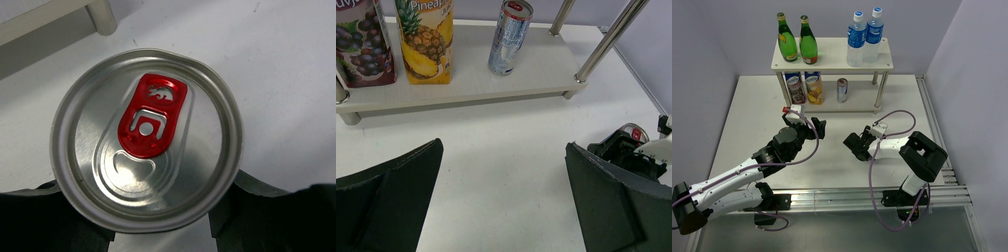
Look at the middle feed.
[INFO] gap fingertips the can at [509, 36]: 10 inches
